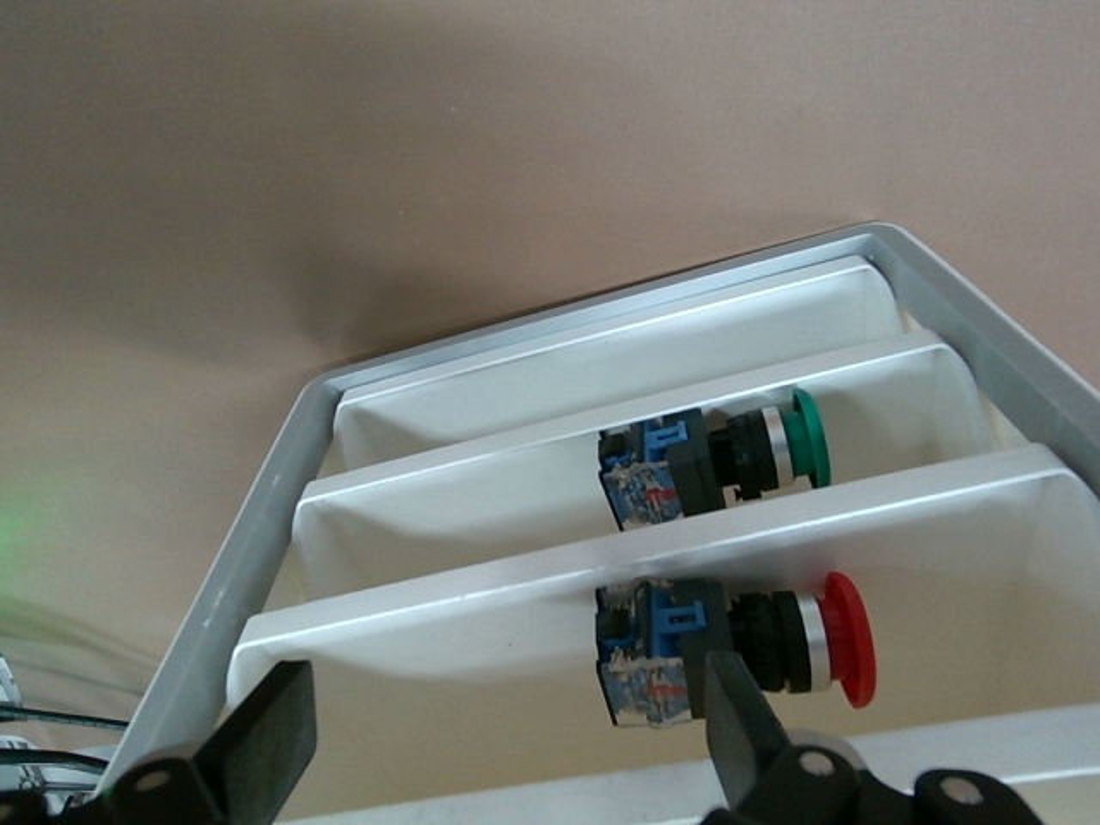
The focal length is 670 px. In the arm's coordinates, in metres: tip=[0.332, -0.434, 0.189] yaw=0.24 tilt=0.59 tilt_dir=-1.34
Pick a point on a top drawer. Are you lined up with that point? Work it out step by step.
Top drawer: pixel (516, 593)
Spot straight below the gripper: (532, 298)
Error right in the image ≈ -0.001 m
Error up in the image ≈ -0.013 m
Image right, in the arm's axes = (cos(yaw), sin(yaw)) = (cos(0.24), sin(0.24)) = (0.971, 0.238)
Image up, in the arm's axes = (-sin(yaw), cos(yaw)) = (-0.238, 0.971)
Move = error right × image right + error up × image up = -0.001 × (0.971, 0.238) + (-0.013) × (-0.238, 0.971) = (0.002, -0.013) m
Target = tip + move = (0.332, -0.434) + (0.002, -0.013) = (0.334, -0.447) m
Distance to move = √(0.002² + (-0.013)²) = 0.013 m
Lined up (within 0.02 m)? 0.013 < 0.02, so yes
